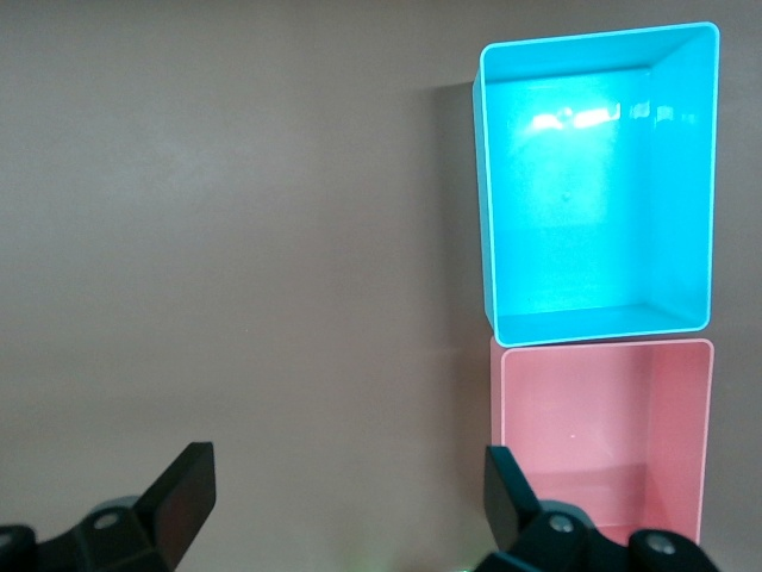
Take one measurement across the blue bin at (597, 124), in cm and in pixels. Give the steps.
True span ≈ 32.3 cm
Edges: (594, 33), (611, 336)
Apparent span = √((611 - 594)² + (336 - 33)²) = 303 px
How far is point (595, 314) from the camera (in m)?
0.591
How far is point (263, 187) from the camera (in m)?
0.589
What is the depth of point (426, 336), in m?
0.620
